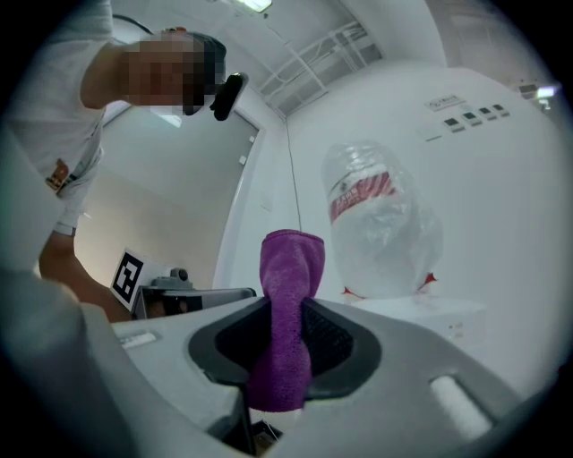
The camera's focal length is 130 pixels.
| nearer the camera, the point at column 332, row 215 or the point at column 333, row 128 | the point at column 332, row 215 |
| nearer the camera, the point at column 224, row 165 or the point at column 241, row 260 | the point at column 241, row 260 |
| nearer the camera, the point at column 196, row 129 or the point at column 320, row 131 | the point at column 196, row 129 |
